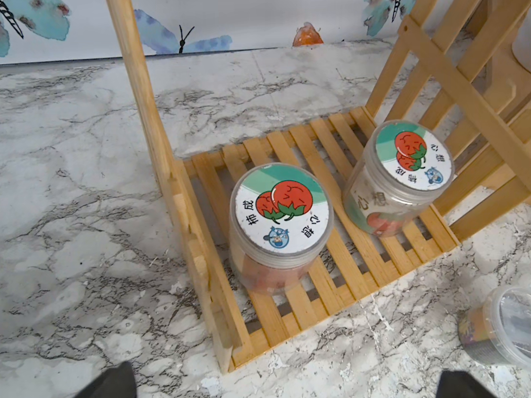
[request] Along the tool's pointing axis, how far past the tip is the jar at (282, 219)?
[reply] The approach depth from the fingertips to the jar at (282, 219) is about 15.5cm.
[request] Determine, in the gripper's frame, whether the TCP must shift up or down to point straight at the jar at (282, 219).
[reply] In the tool frame, the vertical direction toward the jar at (282, 219) is down.
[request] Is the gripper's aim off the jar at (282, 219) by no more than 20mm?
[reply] no
